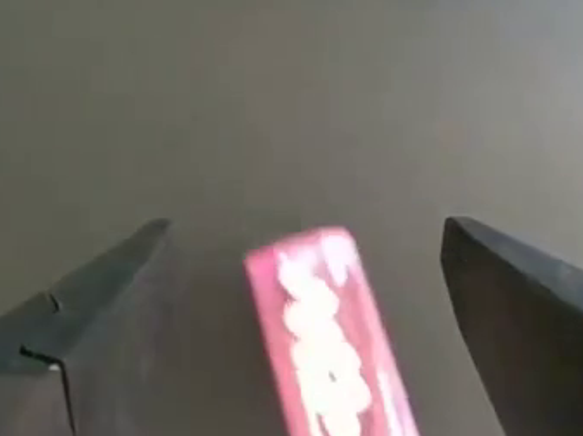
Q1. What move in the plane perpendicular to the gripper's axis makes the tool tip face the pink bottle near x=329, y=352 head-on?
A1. 0.1 cm right, 1.9 cm down.

